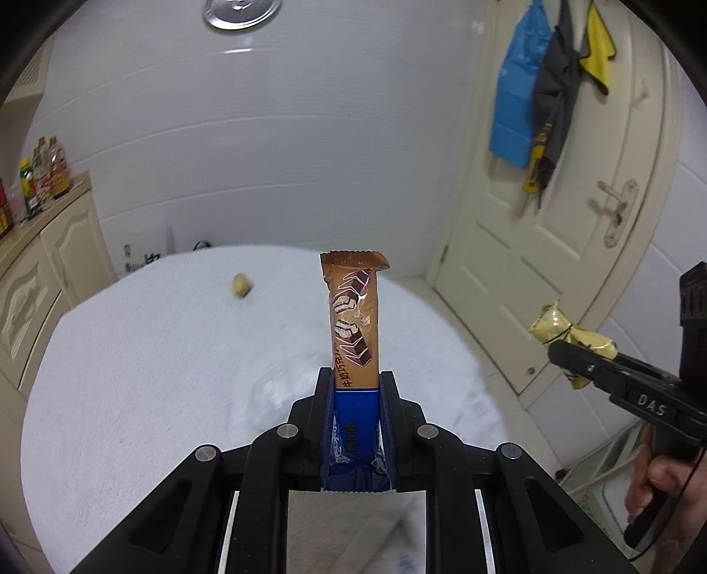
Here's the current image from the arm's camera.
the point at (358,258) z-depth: 4.2 inches.
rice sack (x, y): No rice sack visible.
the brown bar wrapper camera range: 4.1 inches.
